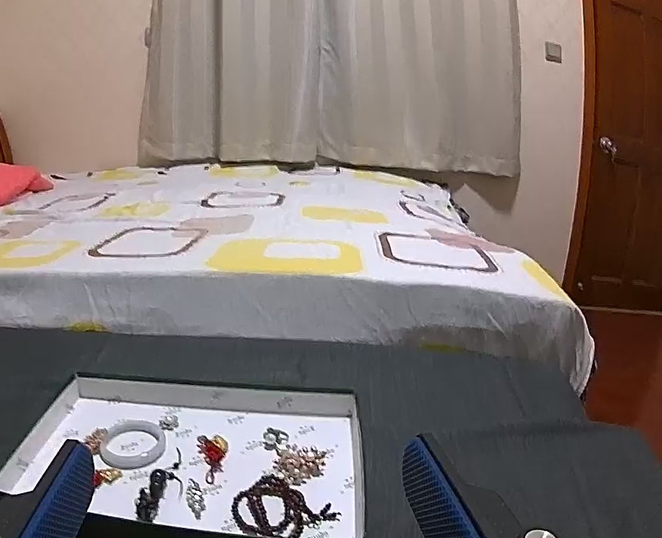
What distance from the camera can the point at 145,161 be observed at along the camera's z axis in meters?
2.099

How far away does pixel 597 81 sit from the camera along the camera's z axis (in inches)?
76.55

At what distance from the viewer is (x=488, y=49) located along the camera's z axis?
187.8cm

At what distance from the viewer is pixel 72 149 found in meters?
2.077

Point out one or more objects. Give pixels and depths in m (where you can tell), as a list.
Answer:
- dark beaded bracelet (270, 506)
- small red ornament (215, 448): 0.442 m
- pale white jade bangle (133, 444)
- white floor (216, 518): 0.354 m
- brown wooden door (636, 108): 1.972 m

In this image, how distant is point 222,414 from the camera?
495 mm

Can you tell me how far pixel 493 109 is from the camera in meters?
1.959

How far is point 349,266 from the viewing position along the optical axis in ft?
2.567

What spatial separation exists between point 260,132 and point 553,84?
54.22 inches

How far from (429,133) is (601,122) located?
91.5 centimetres

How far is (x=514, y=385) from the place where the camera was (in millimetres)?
617

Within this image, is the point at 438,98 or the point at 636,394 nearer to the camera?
the point at 636,394

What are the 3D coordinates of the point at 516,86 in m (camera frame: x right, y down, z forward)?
(0.847, -0.816, 1.930)

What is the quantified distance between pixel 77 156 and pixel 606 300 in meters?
2.804

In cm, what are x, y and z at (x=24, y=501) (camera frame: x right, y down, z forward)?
(-6.0, 4.6, 7.4)

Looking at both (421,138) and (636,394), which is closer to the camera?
(636,394)

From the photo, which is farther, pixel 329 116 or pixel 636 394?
pixel 329 116

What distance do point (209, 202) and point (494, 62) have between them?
1.413m
